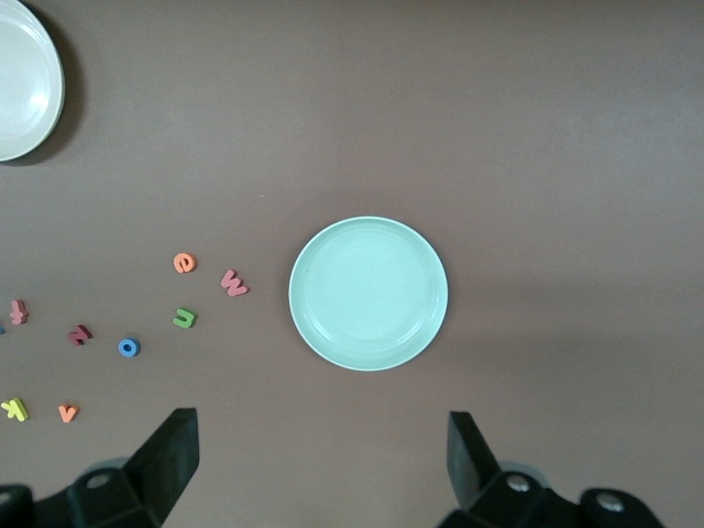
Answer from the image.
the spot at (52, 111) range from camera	51.9 cm
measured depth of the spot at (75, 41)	51.9 cm
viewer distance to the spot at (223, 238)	55.3 cm
